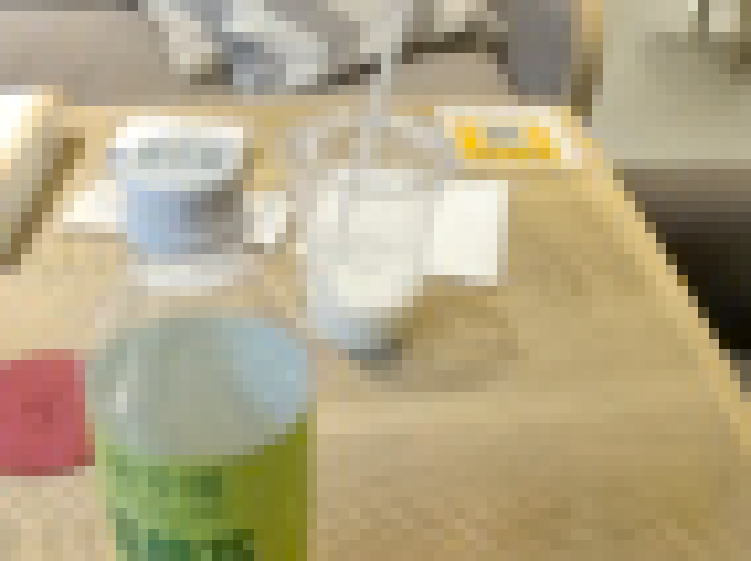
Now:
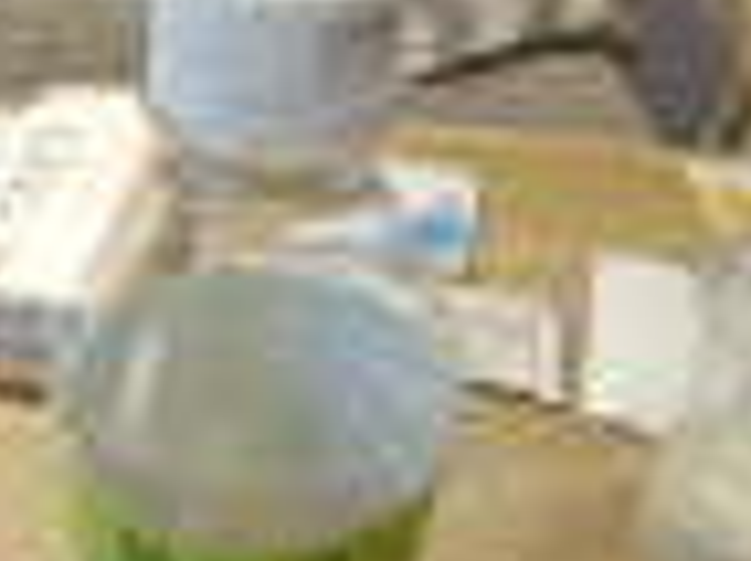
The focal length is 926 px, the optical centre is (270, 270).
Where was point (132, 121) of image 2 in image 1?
[19, 108]
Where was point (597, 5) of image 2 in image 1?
[468, 8]
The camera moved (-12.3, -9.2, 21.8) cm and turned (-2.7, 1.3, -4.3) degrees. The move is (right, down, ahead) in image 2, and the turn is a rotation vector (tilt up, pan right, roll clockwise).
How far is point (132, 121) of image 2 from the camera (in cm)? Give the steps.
Same point in image 1: (19, 108)
Lens distortion: too large to triangulate
Estimated depth ≈ 42.0 cm
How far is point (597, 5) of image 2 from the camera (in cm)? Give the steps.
Same point in image 1: (468, 8)
Lens distortion: too large to triangulate
Estimated depth ≈ 110.6 cm
